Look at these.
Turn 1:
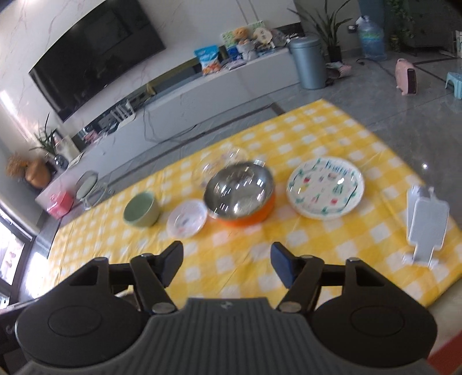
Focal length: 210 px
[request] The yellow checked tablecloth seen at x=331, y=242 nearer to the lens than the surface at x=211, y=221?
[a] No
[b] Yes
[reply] b
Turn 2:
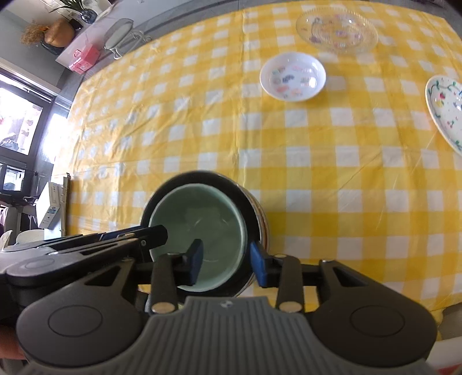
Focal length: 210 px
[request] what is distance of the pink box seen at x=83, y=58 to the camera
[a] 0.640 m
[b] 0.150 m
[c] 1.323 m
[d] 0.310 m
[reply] c
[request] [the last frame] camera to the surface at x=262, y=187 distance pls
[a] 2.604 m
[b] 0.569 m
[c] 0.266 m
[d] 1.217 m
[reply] c
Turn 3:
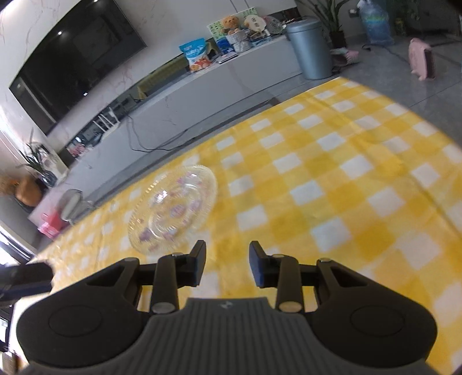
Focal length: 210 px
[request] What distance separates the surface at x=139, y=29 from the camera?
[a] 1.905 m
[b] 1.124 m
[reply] b
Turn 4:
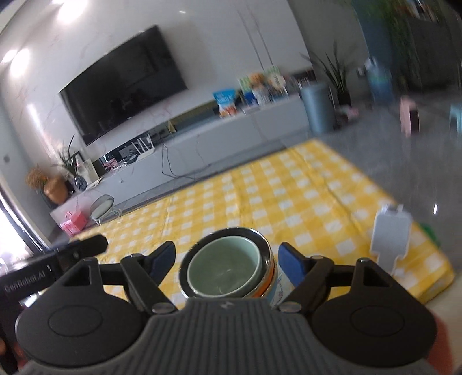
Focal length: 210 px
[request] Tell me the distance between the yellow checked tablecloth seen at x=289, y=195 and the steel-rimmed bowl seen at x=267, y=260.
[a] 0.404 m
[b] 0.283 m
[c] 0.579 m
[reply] b
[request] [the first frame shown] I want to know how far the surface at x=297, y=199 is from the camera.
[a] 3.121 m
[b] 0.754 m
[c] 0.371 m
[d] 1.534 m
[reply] c
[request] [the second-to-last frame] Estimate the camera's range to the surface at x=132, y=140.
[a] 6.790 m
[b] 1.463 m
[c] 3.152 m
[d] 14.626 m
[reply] b
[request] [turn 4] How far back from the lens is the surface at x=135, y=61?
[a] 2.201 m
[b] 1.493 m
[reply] b
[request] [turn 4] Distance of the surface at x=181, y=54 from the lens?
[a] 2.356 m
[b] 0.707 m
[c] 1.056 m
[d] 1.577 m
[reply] d
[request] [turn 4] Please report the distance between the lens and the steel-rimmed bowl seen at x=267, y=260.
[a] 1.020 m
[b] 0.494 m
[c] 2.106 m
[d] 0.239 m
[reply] d
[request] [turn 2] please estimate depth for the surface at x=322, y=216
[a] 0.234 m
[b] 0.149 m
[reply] a
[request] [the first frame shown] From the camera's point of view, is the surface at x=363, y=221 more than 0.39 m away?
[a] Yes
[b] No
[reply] b
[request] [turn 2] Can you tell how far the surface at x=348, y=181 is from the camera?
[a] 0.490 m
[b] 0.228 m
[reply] b
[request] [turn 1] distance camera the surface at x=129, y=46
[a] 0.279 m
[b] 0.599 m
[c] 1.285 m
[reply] c
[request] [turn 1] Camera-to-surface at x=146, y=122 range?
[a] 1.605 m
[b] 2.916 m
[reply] a
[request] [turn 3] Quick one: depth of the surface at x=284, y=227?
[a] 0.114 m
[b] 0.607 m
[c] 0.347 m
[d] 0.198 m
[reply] d
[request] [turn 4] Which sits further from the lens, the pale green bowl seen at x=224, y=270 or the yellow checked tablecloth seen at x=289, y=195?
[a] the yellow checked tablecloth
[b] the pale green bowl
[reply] a
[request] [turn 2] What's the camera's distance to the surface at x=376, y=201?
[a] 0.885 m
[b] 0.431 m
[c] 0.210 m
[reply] c
